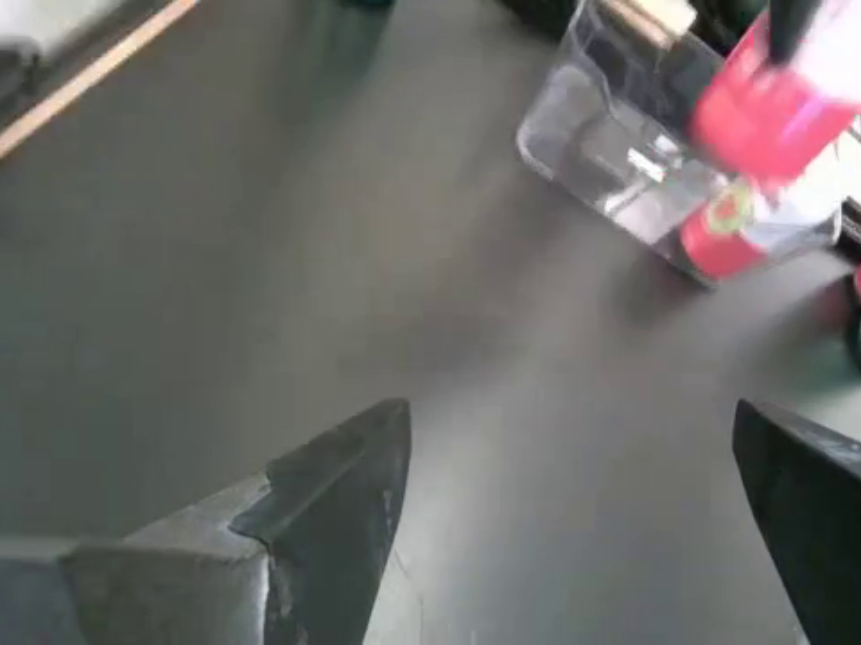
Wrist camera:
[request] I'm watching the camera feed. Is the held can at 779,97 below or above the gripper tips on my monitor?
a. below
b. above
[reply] b
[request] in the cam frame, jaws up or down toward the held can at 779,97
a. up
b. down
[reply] a
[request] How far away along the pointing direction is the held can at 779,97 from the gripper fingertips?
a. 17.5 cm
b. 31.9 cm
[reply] a
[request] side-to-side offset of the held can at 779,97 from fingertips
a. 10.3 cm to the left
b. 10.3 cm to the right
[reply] b
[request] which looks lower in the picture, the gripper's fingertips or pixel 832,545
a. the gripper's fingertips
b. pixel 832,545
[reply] b
